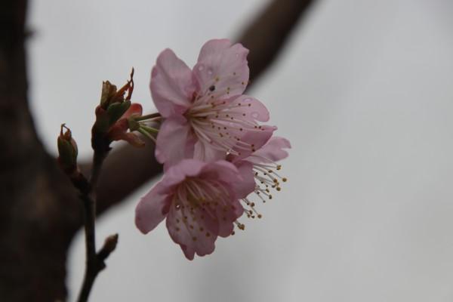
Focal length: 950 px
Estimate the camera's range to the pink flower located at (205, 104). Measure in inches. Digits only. 9.5
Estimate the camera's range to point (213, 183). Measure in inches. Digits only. 9.1
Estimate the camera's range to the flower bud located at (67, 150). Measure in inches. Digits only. 8.9
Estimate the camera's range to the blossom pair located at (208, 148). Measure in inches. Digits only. 9.2
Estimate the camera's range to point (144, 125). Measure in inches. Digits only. 9.2
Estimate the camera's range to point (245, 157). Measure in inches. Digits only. 9.3
